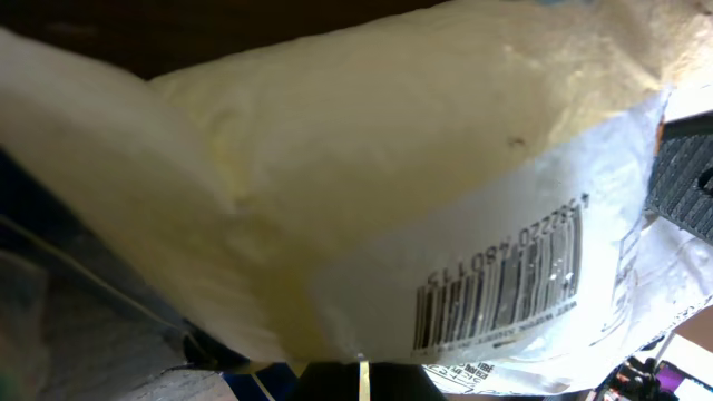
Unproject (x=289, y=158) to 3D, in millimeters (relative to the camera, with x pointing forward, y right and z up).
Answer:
(71, -14, 8)

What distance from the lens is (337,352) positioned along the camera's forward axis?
0.227 feet

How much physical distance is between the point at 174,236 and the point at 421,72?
61 mm

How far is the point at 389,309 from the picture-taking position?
3.00 inches

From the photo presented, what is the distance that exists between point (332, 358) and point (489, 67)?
0.07 meters

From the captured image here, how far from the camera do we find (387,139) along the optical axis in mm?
73

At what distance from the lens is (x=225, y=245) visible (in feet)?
0.23

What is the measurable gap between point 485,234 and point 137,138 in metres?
0.07

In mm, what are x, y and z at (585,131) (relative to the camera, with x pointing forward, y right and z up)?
(80, 50, 15)

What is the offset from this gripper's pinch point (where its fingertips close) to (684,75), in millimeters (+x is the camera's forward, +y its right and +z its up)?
(5, 91, 69)

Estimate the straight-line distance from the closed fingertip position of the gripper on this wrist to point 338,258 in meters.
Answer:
0.03

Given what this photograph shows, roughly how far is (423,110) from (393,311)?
4.3cm

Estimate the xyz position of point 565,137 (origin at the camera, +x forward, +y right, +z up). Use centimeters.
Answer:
(7.9, 4.5, 1.4)

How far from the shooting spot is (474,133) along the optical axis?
0.08m

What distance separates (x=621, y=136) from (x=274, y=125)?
78 millimetres

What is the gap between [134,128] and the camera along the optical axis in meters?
0.07

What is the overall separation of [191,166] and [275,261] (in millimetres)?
24

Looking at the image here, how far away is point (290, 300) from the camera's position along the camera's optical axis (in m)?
0.07

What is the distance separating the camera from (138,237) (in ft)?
0.22

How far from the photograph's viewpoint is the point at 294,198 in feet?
0.23

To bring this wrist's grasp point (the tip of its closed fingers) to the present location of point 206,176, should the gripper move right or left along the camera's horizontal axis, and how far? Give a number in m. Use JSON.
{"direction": "left", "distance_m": 0.028}
